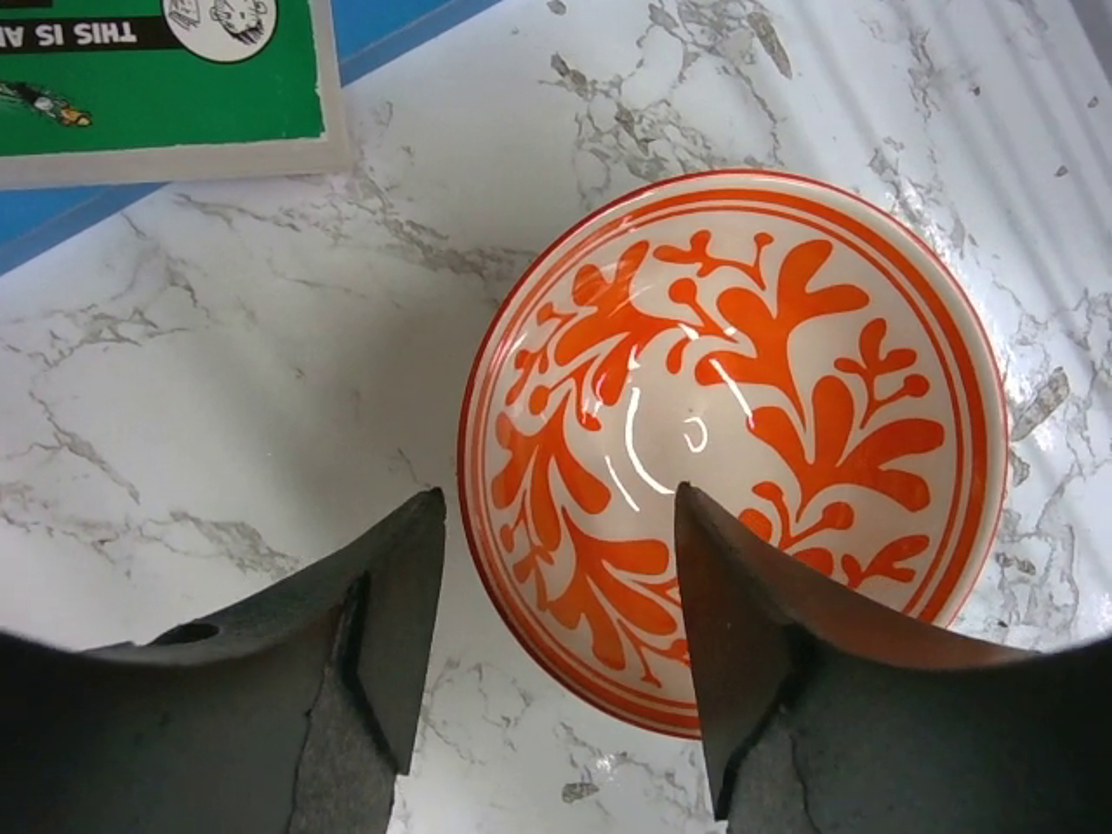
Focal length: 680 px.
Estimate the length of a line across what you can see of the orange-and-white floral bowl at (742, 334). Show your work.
True size ≈ 11.3 cm
Edge pixels: (473, 551), (976, 322)
Size in the image = √((976 - 473)² + (551 - 322)²) = 553 px
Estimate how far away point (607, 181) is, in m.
0.188
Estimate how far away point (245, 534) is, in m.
0.181
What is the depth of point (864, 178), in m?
0.197
